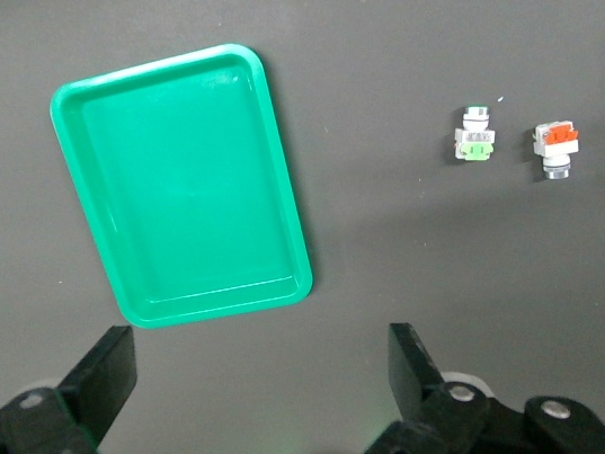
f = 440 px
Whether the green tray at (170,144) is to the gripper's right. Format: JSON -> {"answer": false}
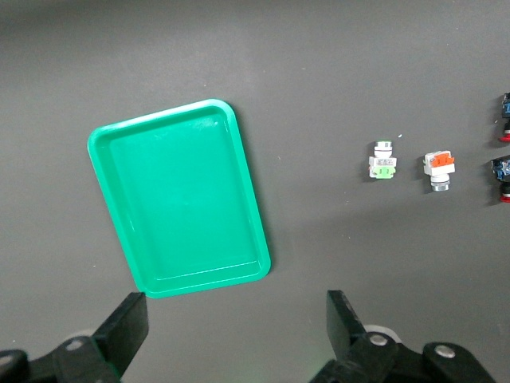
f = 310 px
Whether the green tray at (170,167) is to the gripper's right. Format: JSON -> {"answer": false}
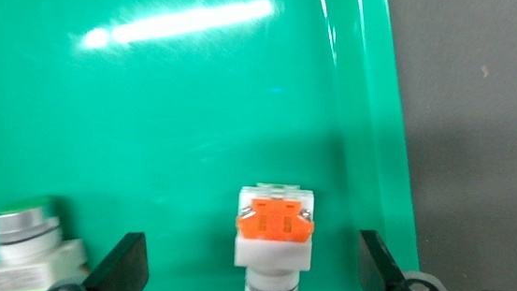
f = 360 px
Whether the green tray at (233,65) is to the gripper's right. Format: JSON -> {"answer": false}
